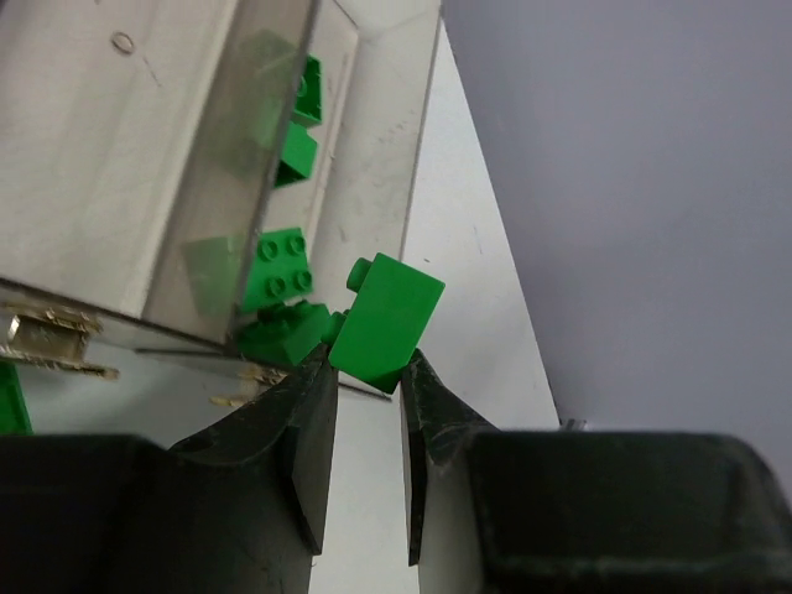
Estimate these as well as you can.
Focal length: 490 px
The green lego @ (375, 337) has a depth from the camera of 0.124 meters.
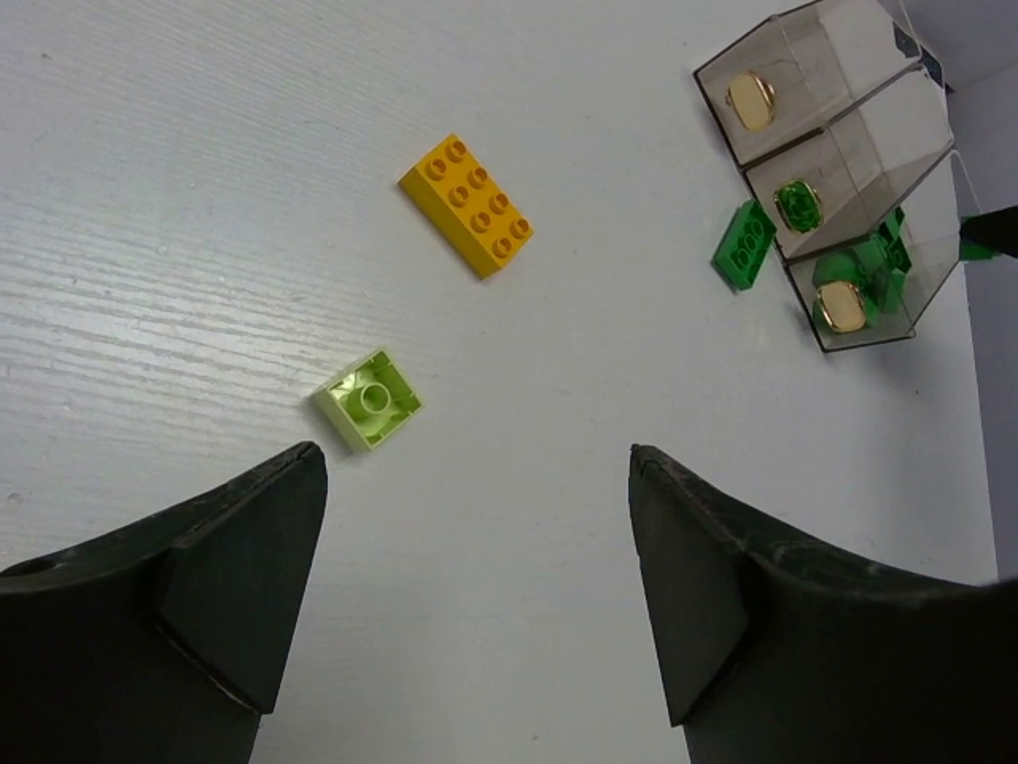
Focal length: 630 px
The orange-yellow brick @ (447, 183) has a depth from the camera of 0.296 meters.
